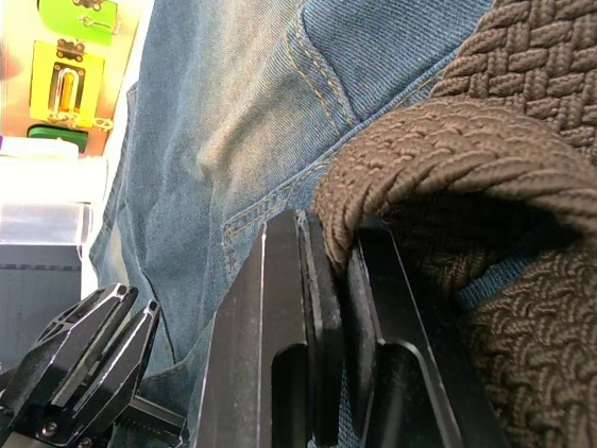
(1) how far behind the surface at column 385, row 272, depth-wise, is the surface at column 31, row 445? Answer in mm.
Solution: Approx. 104 millimeters.
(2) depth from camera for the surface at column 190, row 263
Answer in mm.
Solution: Approx. 231 millimeters.
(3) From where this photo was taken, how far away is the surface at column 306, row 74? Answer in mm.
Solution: Approx. 140 millimeters.
